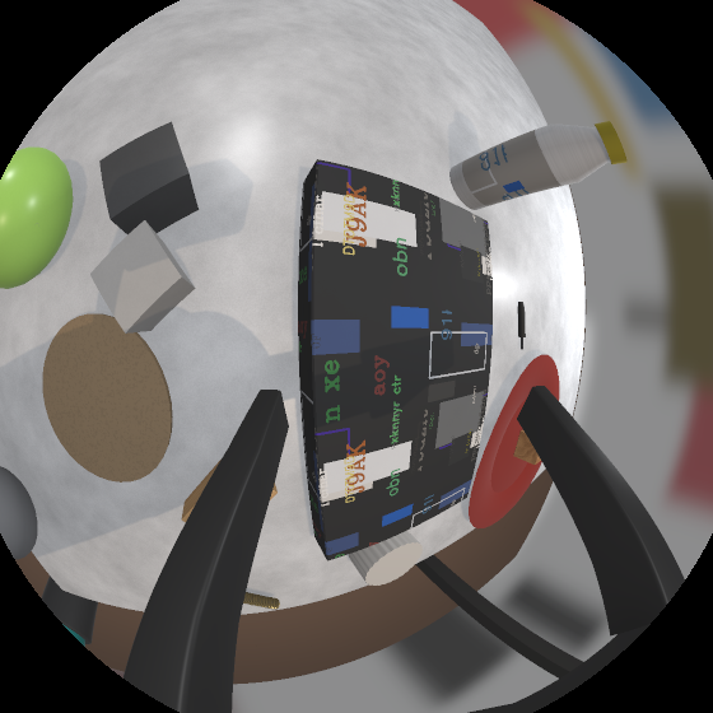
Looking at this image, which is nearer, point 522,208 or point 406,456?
point 406,456

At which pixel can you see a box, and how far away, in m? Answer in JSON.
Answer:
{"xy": [388, 353], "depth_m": 0.123}

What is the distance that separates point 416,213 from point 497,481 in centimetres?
31.2

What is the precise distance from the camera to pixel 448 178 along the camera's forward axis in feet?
0.536

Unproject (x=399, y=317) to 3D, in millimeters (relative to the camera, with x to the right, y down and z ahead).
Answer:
(22, -20, 123)

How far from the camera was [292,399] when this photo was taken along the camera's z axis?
13.0 centimetres

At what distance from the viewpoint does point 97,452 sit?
0.075 metres

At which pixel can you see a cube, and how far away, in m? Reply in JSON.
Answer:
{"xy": [140, 280], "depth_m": 0.064}

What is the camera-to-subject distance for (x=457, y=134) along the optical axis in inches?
6.52

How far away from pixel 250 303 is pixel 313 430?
70mm

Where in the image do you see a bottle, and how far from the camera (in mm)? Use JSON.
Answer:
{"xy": [535, 163], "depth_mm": 99}

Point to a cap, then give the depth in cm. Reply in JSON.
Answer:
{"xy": [387, 559], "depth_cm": 14.3}

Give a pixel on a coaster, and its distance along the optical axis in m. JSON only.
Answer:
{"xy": [107, 399], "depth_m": 0.079}

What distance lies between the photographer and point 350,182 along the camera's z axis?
0.101 metres

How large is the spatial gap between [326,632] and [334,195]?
2.710m

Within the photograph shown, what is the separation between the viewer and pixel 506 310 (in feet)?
0.702

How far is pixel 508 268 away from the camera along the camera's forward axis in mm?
212

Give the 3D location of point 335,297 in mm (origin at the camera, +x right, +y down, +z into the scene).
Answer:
(-9, -26, 106)

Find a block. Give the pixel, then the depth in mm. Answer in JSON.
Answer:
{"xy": [155, 185], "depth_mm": 56}

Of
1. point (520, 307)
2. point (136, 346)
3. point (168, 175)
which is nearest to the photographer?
point (168, 175)

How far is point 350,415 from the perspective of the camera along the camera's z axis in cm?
11.7

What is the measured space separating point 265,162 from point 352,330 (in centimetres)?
11.0

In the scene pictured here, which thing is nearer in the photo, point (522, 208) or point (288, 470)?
point (288, 470)
